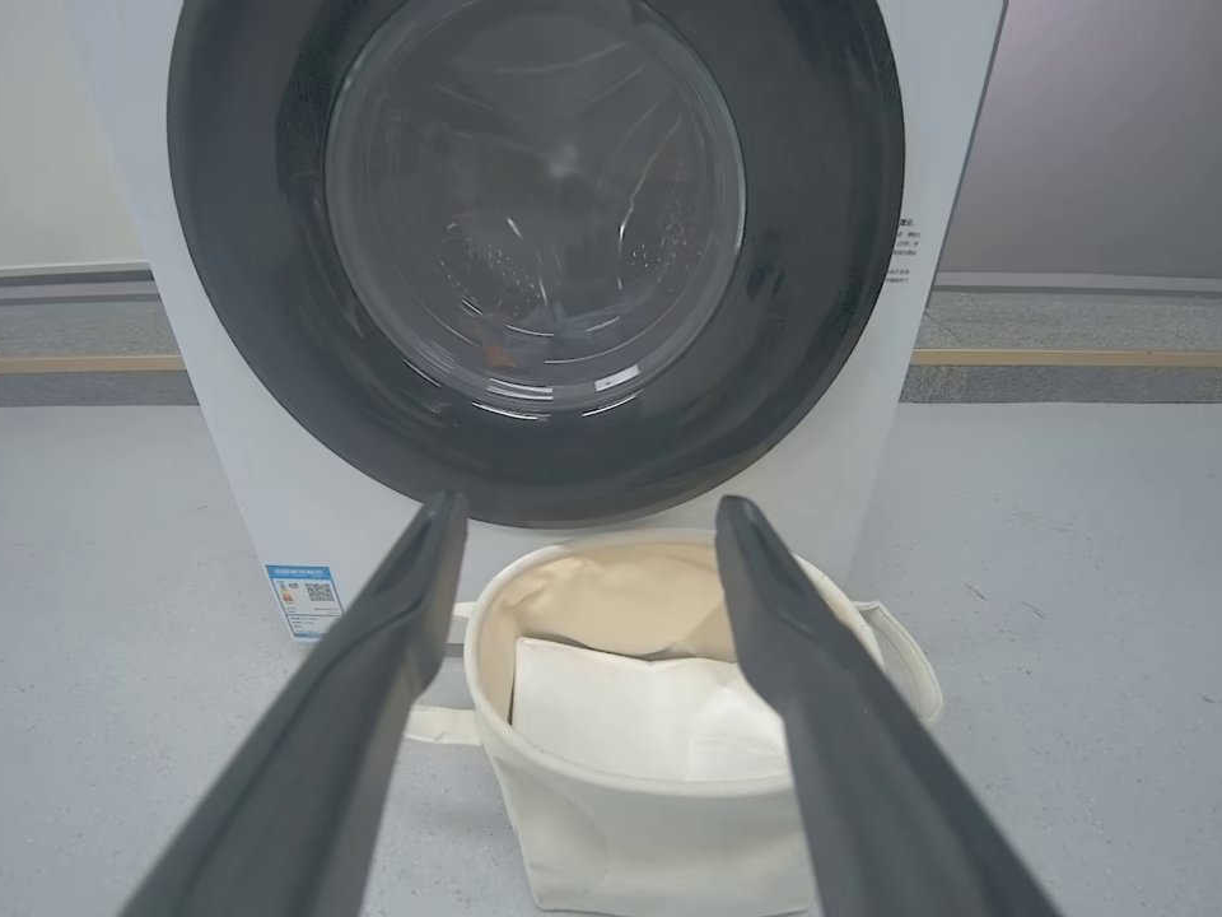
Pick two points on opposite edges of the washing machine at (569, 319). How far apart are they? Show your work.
Physical size ≈ 58.8 cm
Endpoints: (169, 319), (919, 319)
Size in pixels = 919 - 169 = 750 px
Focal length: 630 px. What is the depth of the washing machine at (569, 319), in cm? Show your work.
Depth = focal length * physical size / size in pixels = 630 * 58.8 / 750 = 49.4 cm
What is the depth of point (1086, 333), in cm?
122.3
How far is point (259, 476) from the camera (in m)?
0.573
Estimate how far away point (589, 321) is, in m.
0.524
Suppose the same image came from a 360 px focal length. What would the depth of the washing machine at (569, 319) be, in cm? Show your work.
Depth = focal length * physical size / size in pixels = 360 * 58.8 / 750 = 28.2 cm
